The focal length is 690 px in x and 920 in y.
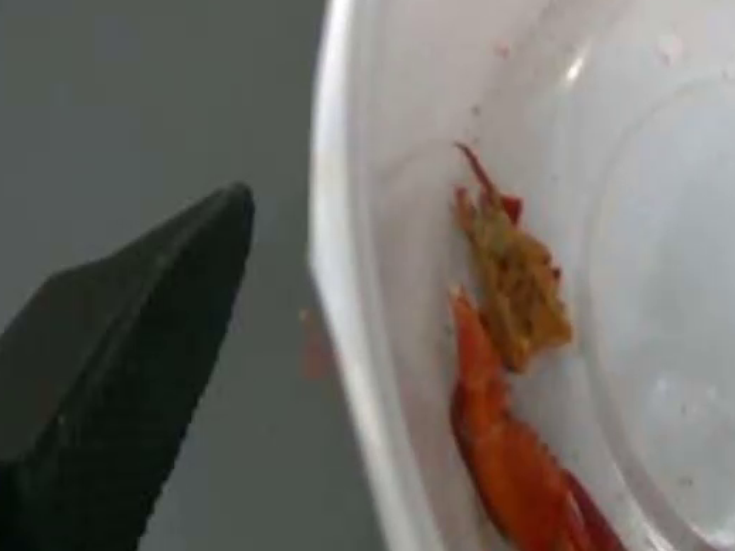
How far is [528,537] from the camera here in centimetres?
16.4

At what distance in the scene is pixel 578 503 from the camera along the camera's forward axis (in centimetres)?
16.5

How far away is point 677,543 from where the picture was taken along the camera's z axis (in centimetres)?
16.5

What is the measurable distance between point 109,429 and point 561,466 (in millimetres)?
117

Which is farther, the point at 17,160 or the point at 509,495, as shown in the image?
the point at 17,160

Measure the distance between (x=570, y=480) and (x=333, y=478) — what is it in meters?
0.06

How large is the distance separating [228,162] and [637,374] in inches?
4.65

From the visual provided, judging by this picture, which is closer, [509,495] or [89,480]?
[89,480]

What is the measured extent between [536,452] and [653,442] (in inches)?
1.29

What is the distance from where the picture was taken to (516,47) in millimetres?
198

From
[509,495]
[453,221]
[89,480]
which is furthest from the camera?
[453,221]

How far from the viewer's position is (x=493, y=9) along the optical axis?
0.18m

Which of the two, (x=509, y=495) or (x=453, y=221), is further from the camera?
(x=453, y=221)

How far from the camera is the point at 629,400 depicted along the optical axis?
174 mm

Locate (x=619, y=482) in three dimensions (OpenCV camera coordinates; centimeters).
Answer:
(6.4, 3.9, 16.9)

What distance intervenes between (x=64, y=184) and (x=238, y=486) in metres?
0.08

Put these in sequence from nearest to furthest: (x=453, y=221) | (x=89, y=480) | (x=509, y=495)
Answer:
(x=89, y=480) → (x=509, y=495) → (x=453, y=221)

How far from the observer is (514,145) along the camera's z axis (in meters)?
0.19

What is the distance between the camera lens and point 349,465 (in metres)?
0.17

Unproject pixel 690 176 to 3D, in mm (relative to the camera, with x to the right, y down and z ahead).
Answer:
(94, -22, 189)

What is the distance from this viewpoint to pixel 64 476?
78 millimetres

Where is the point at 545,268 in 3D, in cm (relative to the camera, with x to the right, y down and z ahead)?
(4.8, -0.1, 17.9)

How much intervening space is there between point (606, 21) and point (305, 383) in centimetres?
12.1
